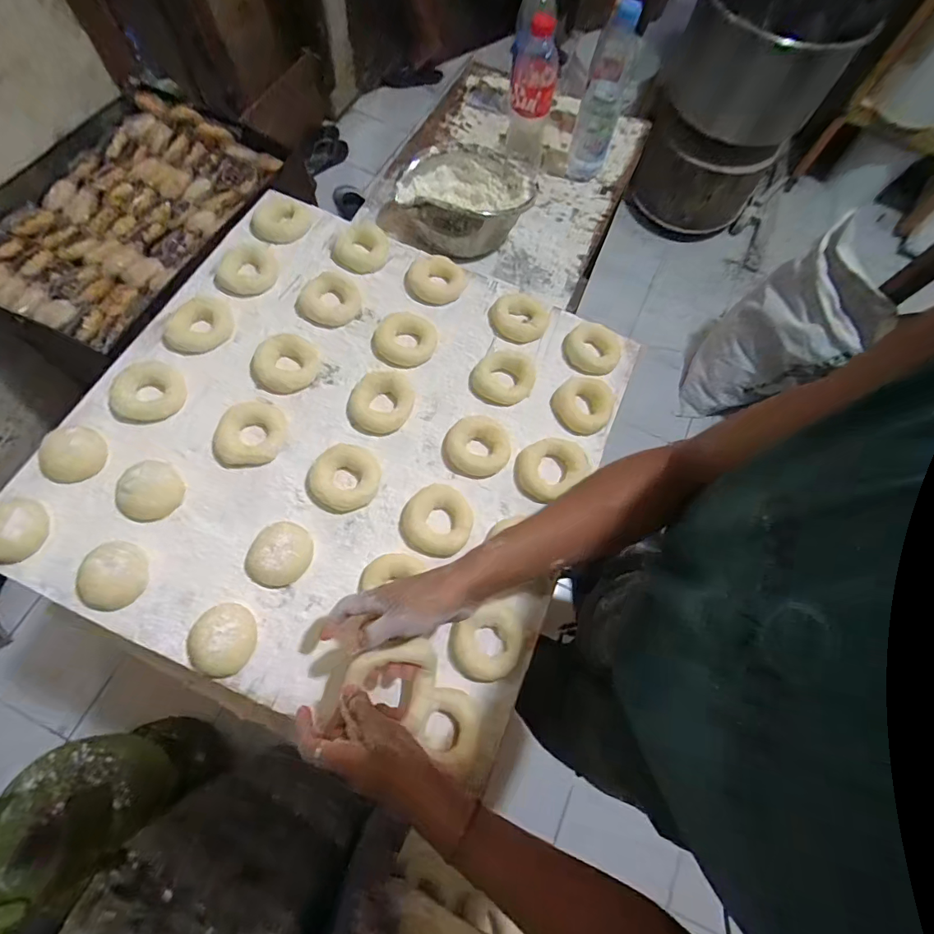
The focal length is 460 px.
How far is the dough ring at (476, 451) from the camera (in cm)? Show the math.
Edge pixels: (441, 449), (511, 449)
Real size ≈ 8.3 cm
Apparent size = 511 - 441 = 70 px
Distance from the camera = focal length × real size / apparent size = 460 × 8.3 / 70 = 54.5 cm
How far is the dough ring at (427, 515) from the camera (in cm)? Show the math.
Edge pixels: (399, 520), (473, 520)
Real size ≈ 8.2 cm
Apparent size = 473 - 399 = 74 px
Distance from the camera = focal length × real size / apparent size = 460 × 8.2 / 74 = 51.0 cm
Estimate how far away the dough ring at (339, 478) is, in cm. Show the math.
Edge pixels: (305, 479), (380, 478)
Real size ≈ 8.4 cm
Apparent size = √((380 - 305)² + (479 - 478)²) = 75 px
Distance from the camera = focal length × real size / apparent size = 460 × 8.4 / 75 = 51.5 cm
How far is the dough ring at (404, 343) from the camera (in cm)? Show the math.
Edge pixels: (371, 340), (438, 340)
Real size ≈ 8.4 cm
Apparent size = 438 - 371 = 67 px
Distance from the camera = focal length × real size / apparent size = 460 × 8.4 / 67 = 57.7 cm
